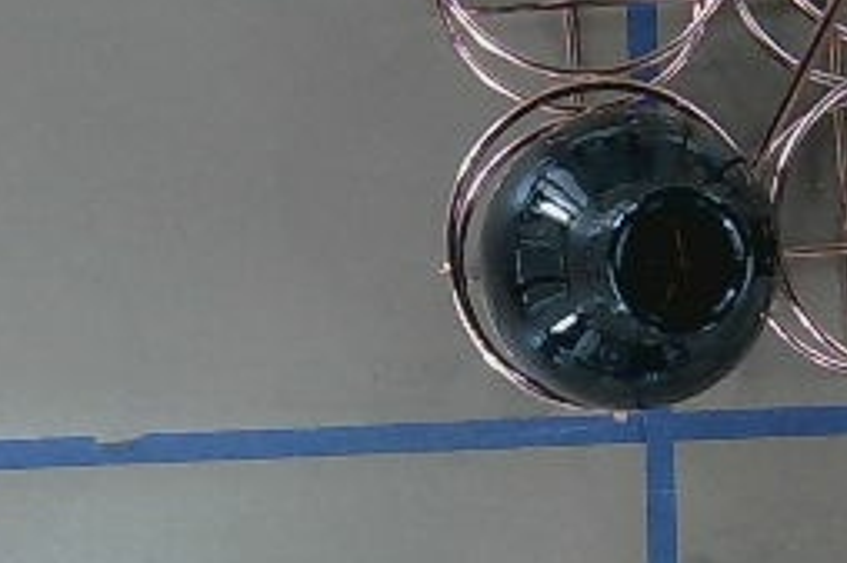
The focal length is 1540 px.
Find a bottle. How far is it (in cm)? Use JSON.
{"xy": [631, 228], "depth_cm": 26.5}
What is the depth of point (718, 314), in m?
0.267
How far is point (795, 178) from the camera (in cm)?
51.8
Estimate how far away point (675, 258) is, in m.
0.266
